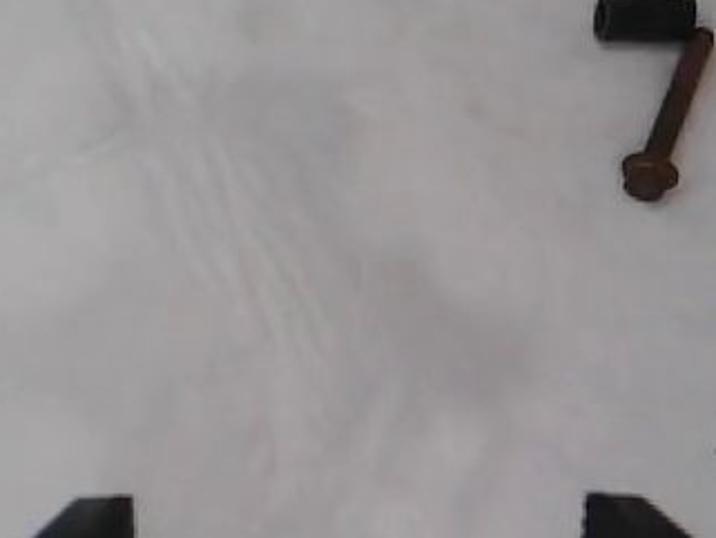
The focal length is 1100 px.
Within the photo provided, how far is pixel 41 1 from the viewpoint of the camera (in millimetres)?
399

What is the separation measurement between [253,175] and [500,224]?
0.088m

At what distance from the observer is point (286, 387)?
1.186 feet

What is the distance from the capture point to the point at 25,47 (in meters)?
0.393

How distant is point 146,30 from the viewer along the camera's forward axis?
399 millimetres

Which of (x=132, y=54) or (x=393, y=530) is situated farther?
(x=132, y=54)

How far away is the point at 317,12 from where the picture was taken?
1.331ft

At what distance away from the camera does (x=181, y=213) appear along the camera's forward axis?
0.378m

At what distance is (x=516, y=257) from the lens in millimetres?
381

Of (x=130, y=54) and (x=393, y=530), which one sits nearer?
(x=393, y=530)

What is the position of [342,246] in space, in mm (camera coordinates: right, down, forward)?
(-5, -8, 378)

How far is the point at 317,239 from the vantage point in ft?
1.241

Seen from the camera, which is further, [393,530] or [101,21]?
[101,21]

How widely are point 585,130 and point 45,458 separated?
217 millimetres

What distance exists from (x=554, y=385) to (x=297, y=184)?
11.2 cm

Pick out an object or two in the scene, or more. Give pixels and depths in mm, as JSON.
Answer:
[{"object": "short black sleeve", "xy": [645, 16], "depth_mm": 398}, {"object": "rusty copper-coloured bolt", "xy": [672, 114], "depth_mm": 390}]

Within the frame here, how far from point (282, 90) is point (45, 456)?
5.92 inches

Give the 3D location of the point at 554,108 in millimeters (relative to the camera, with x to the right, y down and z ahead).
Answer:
(71, -58, 400)
